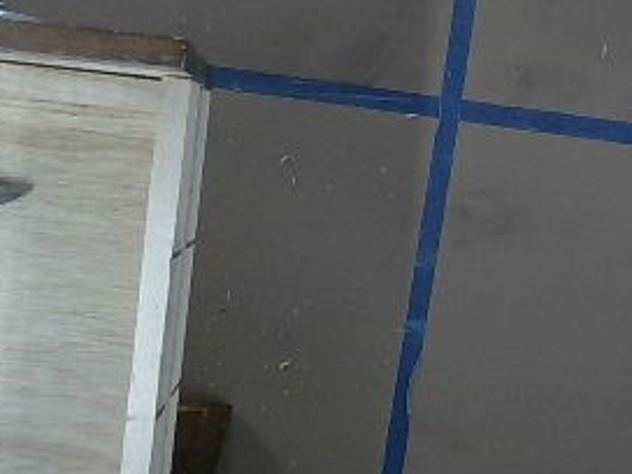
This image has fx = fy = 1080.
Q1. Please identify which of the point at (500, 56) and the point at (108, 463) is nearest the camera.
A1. point at (108, 463)

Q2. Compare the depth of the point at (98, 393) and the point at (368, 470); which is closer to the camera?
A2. point at (98, 393)

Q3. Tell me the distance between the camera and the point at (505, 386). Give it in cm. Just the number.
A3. 51.7

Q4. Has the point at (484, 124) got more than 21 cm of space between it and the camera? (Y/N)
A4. Y

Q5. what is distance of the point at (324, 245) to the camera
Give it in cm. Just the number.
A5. 50.8

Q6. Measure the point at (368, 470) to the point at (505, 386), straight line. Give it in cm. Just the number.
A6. 7.8

